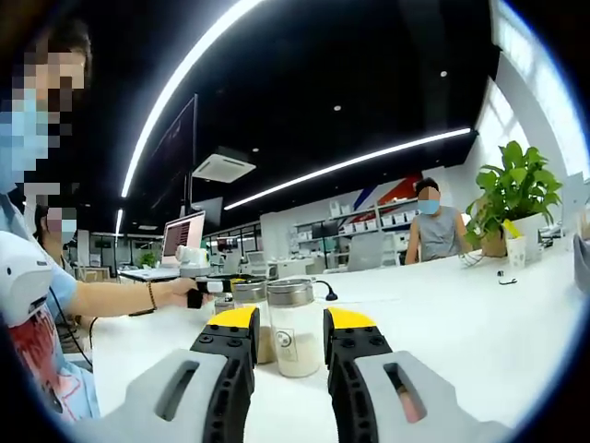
Q: Which one is farther, camera-wise: the upright labelled bottle at 295,328 or the spot at pixel 350,226?
A: Farther: the spot at pixel 350,226
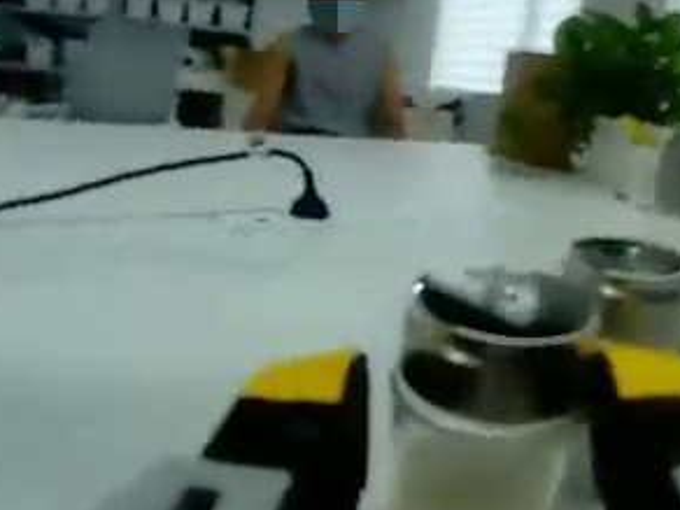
Q: Which one is farther, camera-wise: the spot at pixel 592,50 or the spot at pixel 527,217?
A: Farther: the spot at pixel 592,50
